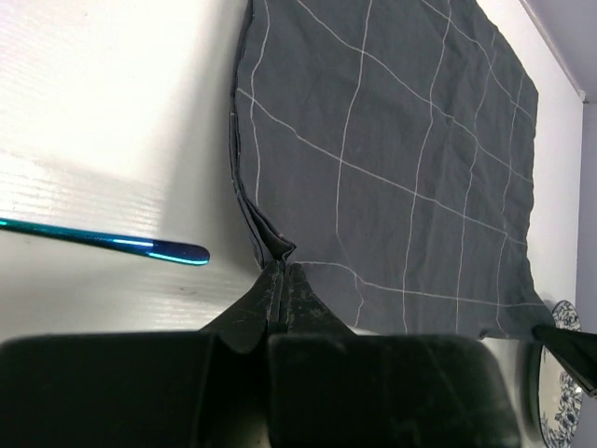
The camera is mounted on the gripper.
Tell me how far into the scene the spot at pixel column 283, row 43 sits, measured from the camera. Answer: 22.9 cm.
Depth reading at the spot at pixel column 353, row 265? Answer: 26.7 cm.
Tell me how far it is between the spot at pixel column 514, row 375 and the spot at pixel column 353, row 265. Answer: 35.1 cm.
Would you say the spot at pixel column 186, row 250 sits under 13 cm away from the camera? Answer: No.
